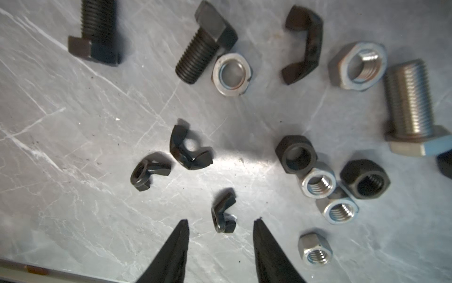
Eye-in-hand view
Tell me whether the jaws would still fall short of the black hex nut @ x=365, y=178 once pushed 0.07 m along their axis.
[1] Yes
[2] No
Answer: [2] No
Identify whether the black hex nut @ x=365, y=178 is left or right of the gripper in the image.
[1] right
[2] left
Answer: [1] right
